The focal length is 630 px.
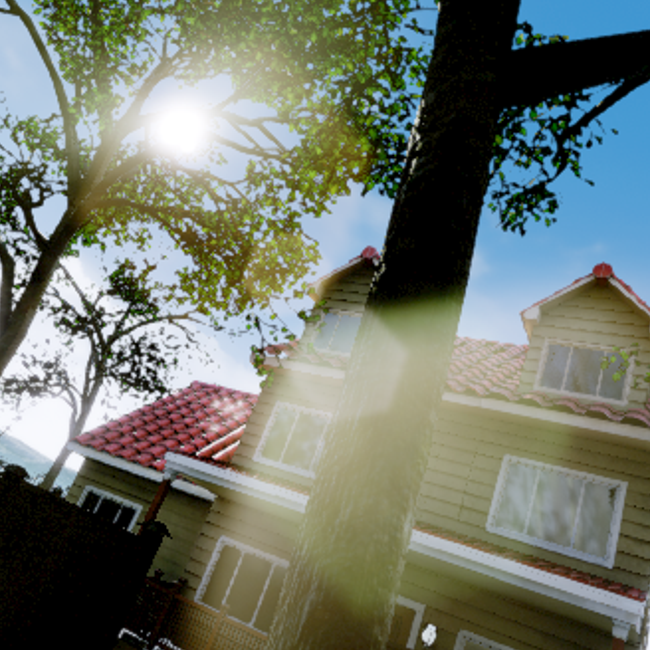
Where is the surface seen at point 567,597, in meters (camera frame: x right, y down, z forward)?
(3.12, 3.50, 8.28)

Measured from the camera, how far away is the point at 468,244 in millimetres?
3693

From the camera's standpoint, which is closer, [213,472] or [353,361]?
[353,361]

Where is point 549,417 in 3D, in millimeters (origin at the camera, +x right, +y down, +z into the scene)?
(3872, 1585, 11010)

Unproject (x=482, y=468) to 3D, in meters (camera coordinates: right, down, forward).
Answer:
(2.84, 2.59, 11.53)

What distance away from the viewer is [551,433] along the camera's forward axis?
447 inches

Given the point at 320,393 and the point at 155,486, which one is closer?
the point at 320,393

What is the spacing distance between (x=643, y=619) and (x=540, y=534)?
1.82 metres

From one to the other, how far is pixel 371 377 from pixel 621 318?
10106 millimetres

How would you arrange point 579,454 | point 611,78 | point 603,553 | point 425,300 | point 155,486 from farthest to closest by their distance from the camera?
point 155,486 > point 579,454 > point 603,553 > point 611,78 > point 425,300

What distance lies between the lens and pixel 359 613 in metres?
2.82

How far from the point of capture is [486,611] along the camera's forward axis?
1036 centimetres

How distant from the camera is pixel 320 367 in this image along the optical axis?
43.9 ft

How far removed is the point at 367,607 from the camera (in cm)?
286

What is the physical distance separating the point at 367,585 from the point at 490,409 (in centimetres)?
906

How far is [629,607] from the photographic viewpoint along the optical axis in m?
7.92

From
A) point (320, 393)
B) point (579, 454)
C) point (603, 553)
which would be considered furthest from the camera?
point (320, 393)

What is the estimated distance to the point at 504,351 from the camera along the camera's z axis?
1528cm

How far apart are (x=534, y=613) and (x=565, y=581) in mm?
2136

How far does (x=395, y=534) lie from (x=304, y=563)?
0.45 meters

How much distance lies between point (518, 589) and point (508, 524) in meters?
2.08

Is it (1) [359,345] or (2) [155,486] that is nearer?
(1) [359,345]

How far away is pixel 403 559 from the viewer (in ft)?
10.1
